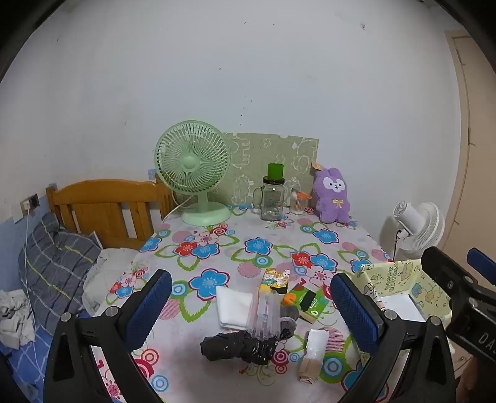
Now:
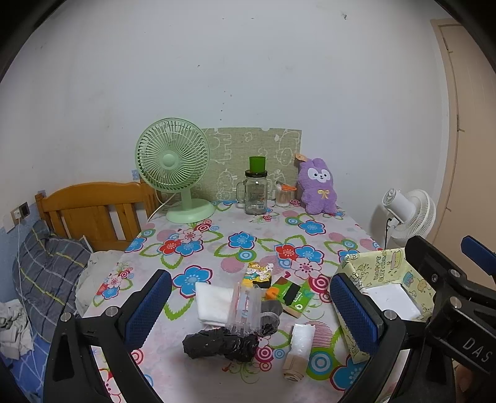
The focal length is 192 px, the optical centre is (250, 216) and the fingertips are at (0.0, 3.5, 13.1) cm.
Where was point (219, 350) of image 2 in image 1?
[240, 353]
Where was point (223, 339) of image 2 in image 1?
[243, 342]
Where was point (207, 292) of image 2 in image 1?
[228, 296]
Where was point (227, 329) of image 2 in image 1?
[247, 332]
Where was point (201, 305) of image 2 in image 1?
[223, 308]
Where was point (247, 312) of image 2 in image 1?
[267, 316]
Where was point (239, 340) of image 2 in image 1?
[258, 343]
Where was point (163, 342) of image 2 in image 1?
[179, 344]
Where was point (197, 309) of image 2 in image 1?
[219, 312]
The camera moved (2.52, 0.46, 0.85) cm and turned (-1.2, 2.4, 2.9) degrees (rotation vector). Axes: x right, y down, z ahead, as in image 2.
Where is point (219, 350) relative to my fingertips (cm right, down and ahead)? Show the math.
Same point in image 1: (240, 353)
Lens distortion: too large to triangulate
Depth ≈ 20.0 cm
Right of the camera ≈ -3.9 cm
Down from the camera ≈ 17.2 cm
Offset = (right, down, depth) - fingertips = (-3.9, 17.2, 20.0) - (0.0, 3.5, 13.1) = (-3.9, 13.7, 6.9) cm
Between the fingers? no
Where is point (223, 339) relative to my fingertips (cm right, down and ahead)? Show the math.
Same point in image 1: (243, 342)
Lens distortion: too large to triangulate
Depth ≈ 21.0 cm
Right of the camera ≈ -3.5 cm
Down from the camera ≈ 16.0 cm
Offset = (right, down, depth) - fingertips = (-3.5, 16.0, 21.0) - (0.0, 3.5, 13.1) = (-3.5, 12.5, 7.9) cm
Between the fingers? no
